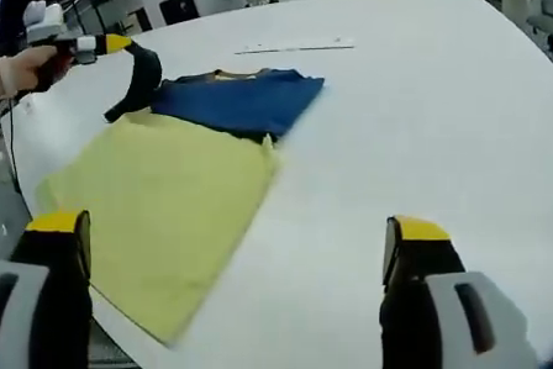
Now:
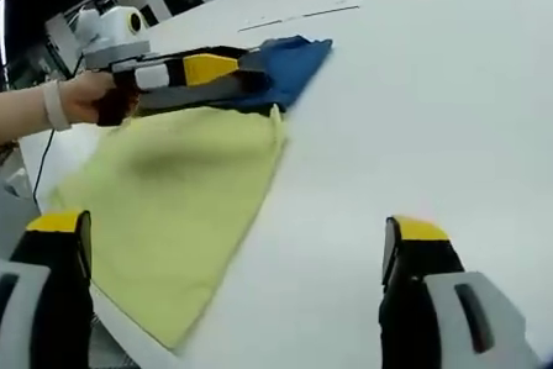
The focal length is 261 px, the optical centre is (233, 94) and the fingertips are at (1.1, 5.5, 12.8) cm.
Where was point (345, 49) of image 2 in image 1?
[337, 88]
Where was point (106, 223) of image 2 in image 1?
[98, 218]
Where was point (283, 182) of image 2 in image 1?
[275, 204]
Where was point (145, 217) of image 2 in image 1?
[137, 217]
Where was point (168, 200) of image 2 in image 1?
[162, 206]
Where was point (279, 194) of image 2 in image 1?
[271, 214]
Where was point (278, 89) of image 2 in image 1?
[271, 119]
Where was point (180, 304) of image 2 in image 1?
[173, 301]
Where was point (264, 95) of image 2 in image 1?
[258, 123]
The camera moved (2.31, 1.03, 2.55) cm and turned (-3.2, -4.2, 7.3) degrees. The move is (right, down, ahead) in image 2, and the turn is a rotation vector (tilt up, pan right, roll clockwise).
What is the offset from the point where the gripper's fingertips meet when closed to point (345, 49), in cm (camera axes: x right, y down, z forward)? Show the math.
Same point in image 1: (337, 88)
Lens distortion: too large to triangulate
Depth by eye ≈ 32.1 cm
Right of the camera ≈ 14.9 cm
Down from the camera ≈ -6.0 cm
Offset = (right, down, depth) − fingertips = (14.9, -6.0, 32.1) − (1.1, 5.5, 12.8) = (13.8, -11.5, 19.3) cm
Between the fingers? no
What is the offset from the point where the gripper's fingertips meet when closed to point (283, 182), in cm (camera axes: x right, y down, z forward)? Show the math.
Same point in image 1: (275, 204)
Lens distortion: too large to triangulate
Depth by eye ≈ 19.6 cm
Right of the camera ≈ 4.0 cm
Down from the camera ≈ 6.9 cm
Offset = (right, down, depth) − fingertips = (4.0, 6.9, 19.6) − (1.1, 5.5, 12.8) = (2.9, 1.4, 6.8) cm
Between the fingers? no
